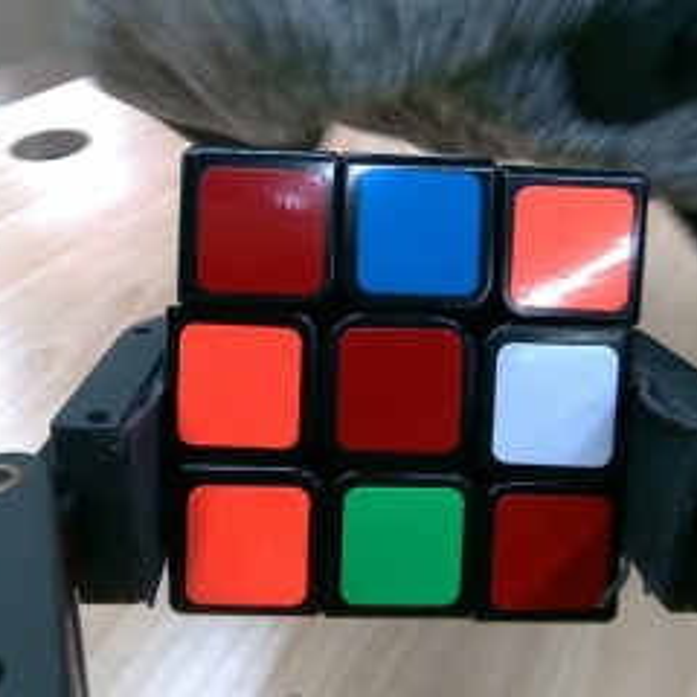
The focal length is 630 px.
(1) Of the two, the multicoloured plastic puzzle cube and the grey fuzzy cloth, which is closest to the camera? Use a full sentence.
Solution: From the camera's viewpoint, the closer of the multicoloured plastic puzzle cube and the grey fuzzy cloth is the multicoloured plastic puzzle cube.
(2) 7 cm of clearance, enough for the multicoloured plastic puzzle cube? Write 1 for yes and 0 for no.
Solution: 1
